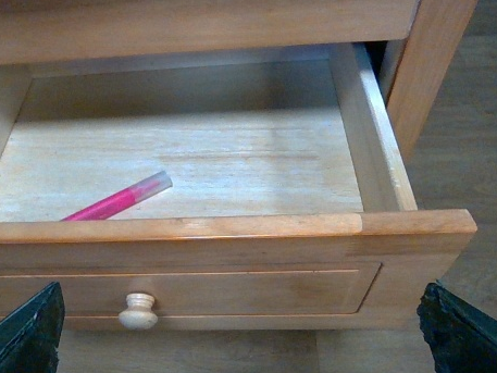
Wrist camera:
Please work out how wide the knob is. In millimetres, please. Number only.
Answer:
19
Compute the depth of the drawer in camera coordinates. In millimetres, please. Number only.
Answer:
224
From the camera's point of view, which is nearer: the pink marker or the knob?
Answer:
knob
